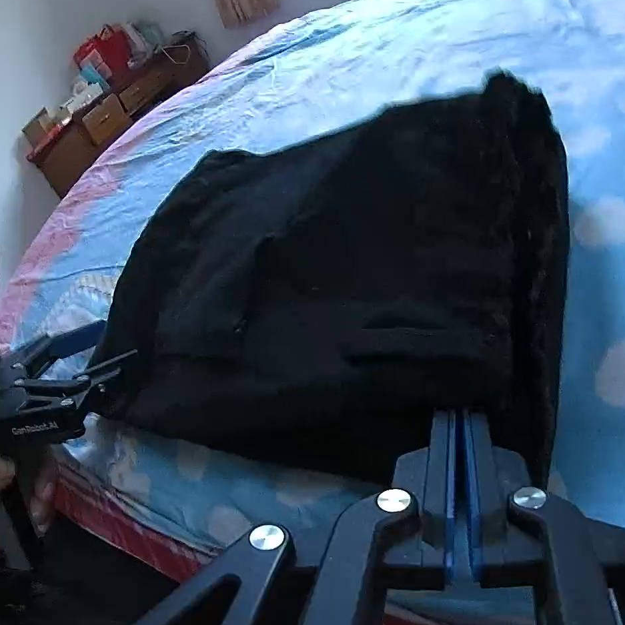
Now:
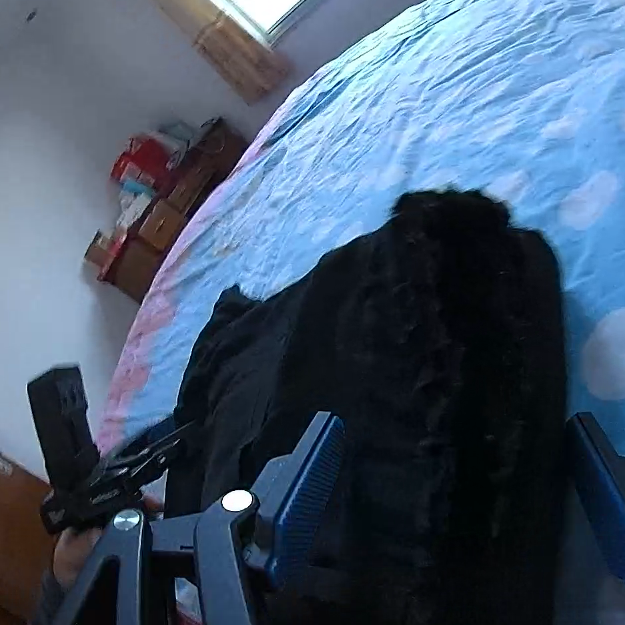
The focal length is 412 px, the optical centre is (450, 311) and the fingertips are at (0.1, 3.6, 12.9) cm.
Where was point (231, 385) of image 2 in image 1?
[230, 210]
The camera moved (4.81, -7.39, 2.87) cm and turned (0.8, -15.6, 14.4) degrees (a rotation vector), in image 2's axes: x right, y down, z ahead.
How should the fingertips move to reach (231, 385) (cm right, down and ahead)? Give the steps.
Same point in image 1: (230, 210)
Lens distortion: too large to triangulate
Depth by eye: about 20.9 cm
Right of the camera: about -12.5 cm
Down from the camera: about 4.2 cm
Offset = (right, down, depth) - fingertips = (-12.5, 4.2, 20.9) - (0.1, 3.6, 12.9) = (-12.6, 0.6, 8.0) cm
Would the fingertips close on that exact spot? no
